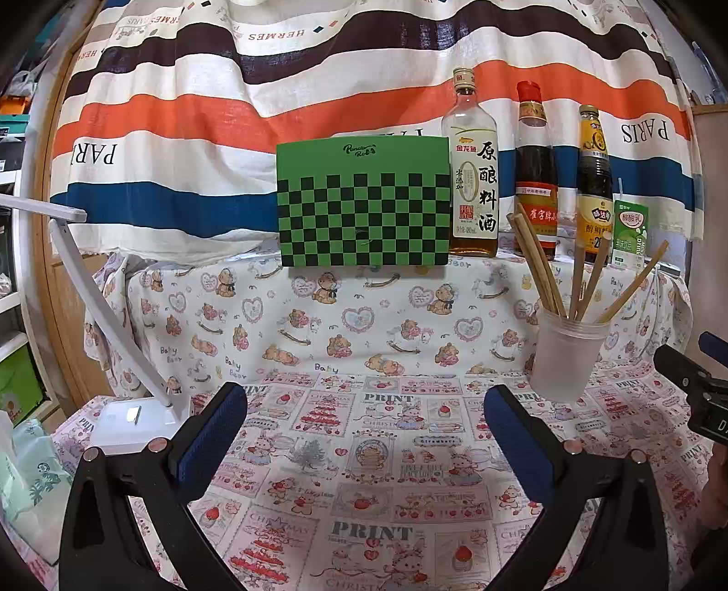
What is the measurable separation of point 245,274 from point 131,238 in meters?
0.203

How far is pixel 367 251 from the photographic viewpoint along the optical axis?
27.8cm

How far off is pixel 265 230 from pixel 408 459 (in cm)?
32.4

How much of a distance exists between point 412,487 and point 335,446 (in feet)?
0.262

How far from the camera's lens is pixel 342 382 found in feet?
1.073

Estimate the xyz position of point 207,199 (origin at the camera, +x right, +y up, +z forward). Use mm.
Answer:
(-202, 125, 307)

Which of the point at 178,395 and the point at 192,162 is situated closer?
the point at 178,395

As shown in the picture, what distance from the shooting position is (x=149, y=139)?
0.842 ft

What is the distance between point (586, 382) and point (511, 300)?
0.470ft

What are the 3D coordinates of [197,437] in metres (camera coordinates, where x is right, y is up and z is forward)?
(-0.050, -0.043, 0.066)

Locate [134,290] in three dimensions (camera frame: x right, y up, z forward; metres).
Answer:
(-0.350, 0.010, 0.323)

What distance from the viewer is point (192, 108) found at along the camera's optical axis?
24.7 cm

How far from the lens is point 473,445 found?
0.213 metres

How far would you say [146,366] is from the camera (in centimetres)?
20.7

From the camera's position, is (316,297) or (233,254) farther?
(233,254)

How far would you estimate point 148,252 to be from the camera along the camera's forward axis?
29.7 cm

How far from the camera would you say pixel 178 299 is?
333 millimetres

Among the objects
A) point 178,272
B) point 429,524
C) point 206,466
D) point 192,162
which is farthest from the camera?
point 178,272

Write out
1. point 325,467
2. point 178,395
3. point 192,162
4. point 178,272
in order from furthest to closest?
point 178,272
point 192,162
point 178,395
point 325,467

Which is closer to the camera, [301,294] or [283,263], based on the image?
[283,263]

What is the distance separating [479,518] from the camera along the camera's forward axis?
138mm

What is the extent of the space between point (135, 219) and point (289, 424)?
1.132 ft

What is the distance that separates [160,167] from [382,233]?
0.313 metres
